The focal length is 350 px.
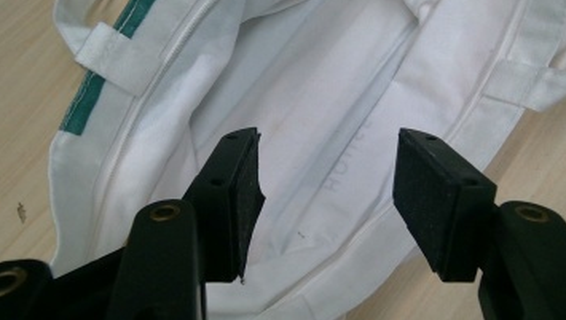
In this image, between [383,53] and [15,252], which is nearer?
[383,53]

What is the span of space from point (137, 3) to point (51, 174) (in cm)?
9.3

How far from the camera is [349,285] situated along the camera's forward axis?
6.96 inches

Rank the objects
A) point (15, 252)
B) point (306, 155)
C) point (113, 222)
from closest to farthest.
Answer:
point (113, 222), point (306, 155), point (15, 252)

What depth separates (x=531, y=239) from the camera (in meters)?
0.06

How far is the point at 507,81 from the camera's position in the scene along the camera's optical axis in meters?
0.19

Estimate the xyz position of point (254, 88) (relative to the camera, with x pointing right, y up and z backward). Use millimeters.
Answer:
(-21, 53, -255)

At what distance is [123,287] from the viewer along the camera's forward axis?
0.184 feet

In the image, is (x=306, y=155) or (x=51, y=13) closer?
(x=306, y=155)

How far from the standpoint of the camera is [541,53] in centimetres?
18.0

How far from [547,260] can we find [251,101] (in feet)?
0.71

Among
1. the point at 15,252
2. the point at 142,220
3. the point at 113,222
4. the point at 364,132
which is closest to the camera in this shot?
the point at 142,220

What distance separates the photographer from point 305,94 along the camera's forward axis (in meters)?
0.25

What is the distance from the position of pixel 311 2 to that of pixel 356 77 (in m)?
0.07

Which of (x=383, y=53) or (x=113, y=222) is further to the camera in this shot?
(x=383, y=53)

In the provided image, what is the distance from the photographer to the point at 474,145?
0.19 meters

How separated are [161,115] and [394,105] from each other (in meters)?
0.14

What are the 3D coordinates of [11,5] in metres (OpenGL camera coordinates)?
(-0.237, 0.136, -0.316)

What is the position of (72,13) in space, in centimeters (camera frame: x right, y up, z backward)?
(-15.7, 11.0, -26.6)

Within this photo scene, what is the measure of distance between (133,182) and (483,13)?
231mm

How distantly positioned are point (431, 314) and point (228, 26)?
0.21 m

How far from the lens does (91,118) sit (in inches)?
7.02

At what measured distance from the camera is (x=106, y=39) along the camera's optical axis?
0.18 m
